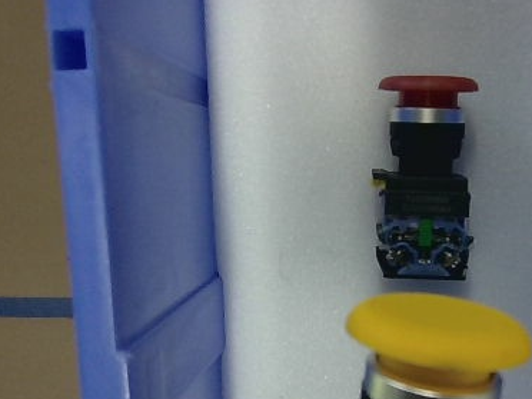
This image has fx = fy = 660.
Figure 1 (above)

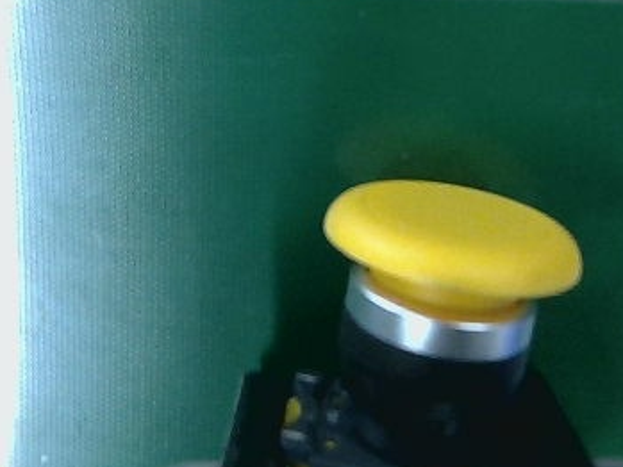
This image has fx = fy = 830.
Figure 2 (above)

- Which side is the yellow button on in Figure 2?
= right
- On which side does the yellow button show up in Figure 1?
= right
